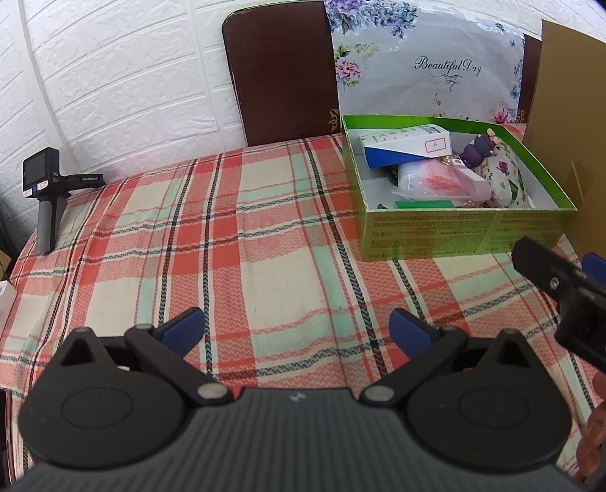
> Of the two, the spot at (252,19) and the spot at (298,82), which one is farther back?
The spot at (298,82)
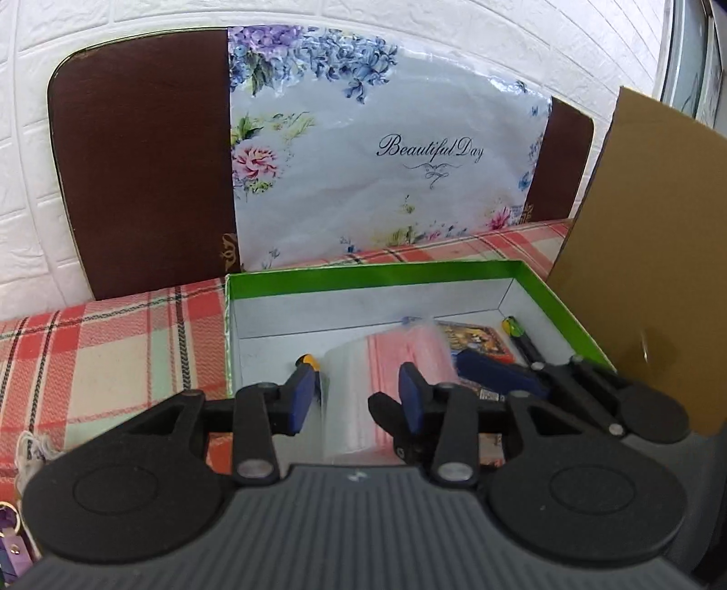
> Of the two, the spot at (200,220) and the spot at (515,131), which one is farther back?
The spot at (515,131)
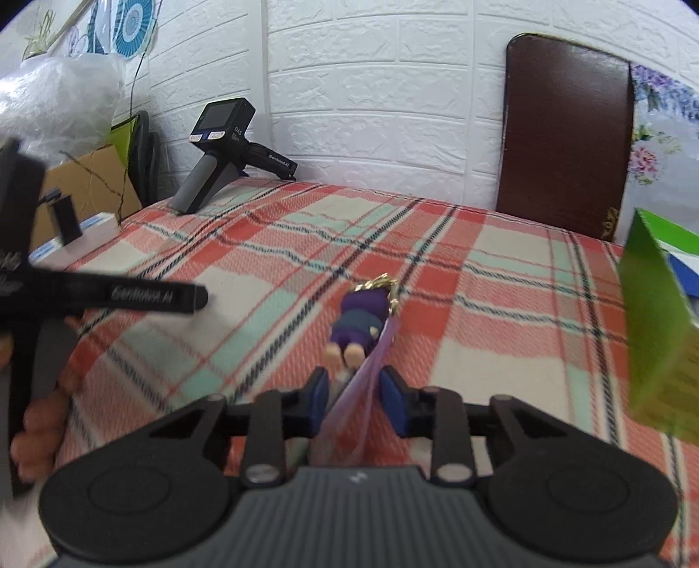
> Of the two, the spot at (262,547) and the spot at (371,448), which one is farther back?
The spot at (371,448)
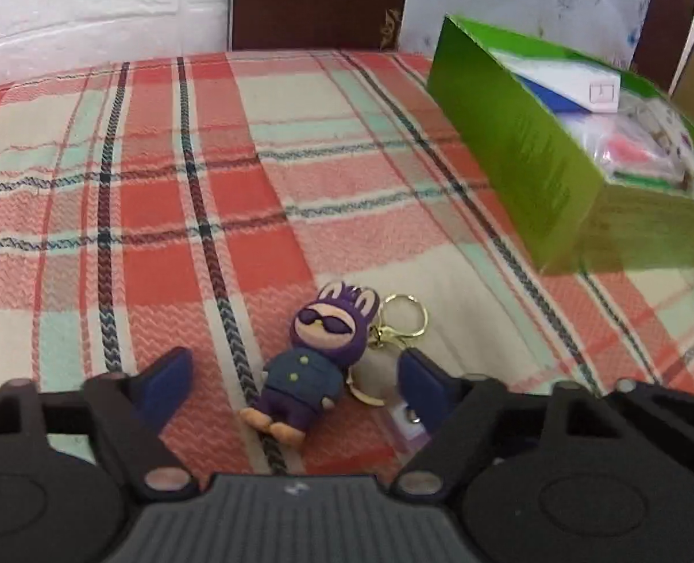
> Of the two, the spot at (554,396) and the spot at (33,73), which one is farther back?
The spot at (33,73)
